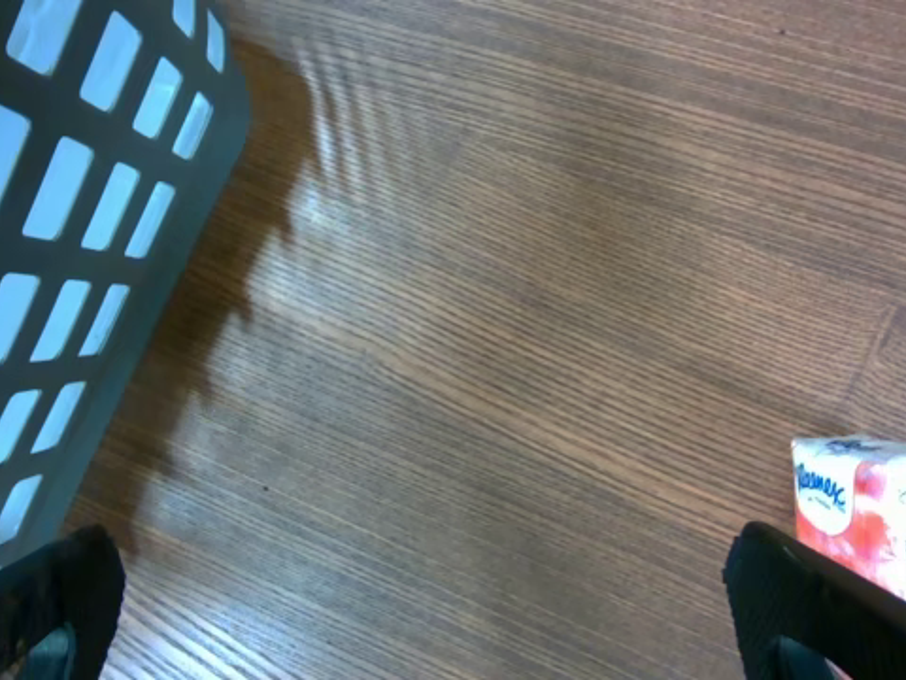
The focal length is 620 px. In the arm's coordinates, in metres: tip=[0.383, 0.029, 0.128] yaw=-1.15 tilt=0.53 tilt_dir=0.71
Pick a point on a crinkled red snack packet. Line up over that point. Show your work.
Crinkled red snack packet: pixel (893, 499)
Where the gripper would land: (487, 450)
Gap right in the picture ≈ 0.113 m
Gap up in the picture ≈ -0.005 m
Picture right, in the arm's axes = (cos(yaw), sin(yaw)) = (cos(-1.15), sin(-1.15)) = (0.408, -0.913)
Picture up, in the arm's axes = (-sin(yaw), cos(yaw)) = (0.913, 0.408)
Move = gap right × picture right + gap up × picture up = 0.113 × (0.408, -0.913) + (-0.005) × (0.913, 0.408) = (0.042, -0.105) m
Target = tip + move = (0.383, 0.029) + (0.042, -0.105) = (0.425, -0.076) m
Length of the move = √(0.042² + (-0.105)²) = 0.113 m
Lined up to begin with (within 0.02 m)? 0.113 ≥ 0.02, so no
